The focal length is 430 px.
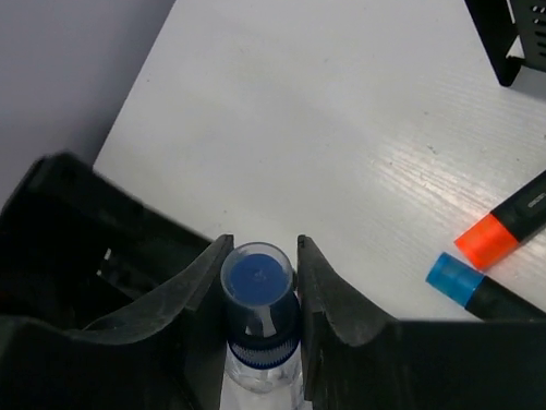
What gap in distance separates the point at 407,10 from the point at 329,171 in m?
0.16

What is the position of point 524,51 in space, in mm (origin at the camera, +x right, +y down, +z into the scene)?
(160, -97, 263)

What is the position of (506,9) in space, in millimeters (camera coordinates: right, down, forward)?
(129, -108, 228)

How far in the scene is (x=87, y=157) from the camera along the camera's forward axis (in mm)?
664

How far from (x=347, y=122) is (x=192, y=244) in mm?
227

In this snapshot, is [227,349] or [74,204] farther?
[74,204]

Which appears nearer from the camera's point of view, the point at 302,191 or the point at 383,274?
the point at 383,274

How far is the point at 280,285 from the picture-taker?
0.12 metres

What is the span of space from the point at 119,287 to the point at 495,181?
256mm

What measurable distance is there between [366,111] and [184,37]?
0.988 ft

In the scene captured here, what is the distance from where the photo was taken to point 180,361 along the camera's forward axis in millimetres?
72

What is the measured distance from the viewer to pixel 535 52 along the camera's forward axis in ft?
0.84

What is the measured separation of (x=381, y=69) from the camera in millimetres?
370

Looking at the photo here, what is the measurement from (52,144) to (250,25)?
34.4cm

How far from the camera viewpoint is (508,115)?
30.1 cm

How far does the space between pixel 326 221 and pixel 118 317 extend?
30.4cm

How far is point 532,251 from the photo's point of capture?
27.8 centimetres

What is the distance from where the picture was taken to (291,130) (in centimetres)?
41.7

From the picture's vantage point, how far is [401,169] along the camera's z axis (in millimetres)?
342

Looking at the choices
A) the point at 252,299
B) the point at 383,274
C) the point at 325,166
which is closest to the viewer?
the point at 252,299

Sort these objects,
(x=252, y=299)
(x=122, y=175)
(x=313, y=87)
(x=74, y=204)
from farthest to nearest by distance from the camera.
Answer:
(x=122, y=175) > (x=313, y=87) > (x=74, y=204) > (x=252, y=299)

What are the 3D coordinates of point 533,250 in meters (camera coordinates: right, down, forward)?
(0.172, 0.030, 0.277)
